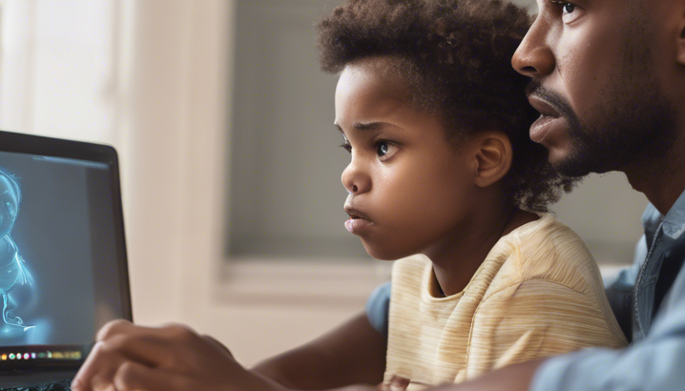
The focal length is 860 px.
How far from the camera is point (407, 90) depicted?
1.27 meters

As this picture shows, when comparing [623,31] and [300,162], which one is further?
[300,162]

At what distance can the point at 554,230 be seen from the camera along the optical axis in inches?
43.3

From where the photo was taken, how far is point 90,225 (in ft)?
4.25

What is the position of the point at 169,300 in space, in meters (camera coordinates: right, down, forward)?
(-0.51, 0.31, 2.55)

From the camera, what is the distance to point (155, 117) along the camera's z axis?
8.35 feet

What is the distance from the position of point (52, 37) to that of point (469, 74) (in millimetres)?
1747

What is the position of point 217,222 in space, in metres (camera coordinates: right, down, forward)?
(-0.37, 0.08, 2.58)

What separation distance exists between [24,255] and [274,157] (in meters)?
1.62

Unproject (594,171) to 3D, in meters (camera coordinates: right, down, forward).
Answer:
(0.32, -0.03, 1.09)

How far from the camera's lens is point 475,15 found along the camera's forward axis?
4.30ft

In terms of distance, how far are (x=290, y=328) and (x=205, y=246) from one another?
353 millimetres

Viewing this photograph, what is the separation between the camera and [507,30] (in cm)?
131

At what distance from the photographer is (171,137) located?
255 cm

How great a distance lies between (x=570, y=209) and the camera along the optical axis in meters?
2.69

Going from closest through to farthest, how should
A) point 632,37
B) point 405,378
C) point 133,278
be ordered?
point 632,37, point 405,378, point 133,278

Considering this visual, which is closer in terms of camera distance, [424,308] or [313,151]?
[424,308]

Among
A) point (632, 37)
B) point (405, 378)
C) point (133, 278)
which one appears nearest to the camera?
point (632, 37)

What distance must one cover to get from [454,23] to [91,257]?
0.65 metres

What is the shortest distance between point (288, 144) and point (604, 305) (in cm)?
182

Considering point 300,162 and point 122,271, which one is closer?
point 122,271

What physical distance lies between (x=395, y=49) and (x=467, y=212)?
0.27 m

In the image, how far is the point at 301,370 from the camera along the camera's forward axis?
128 cm
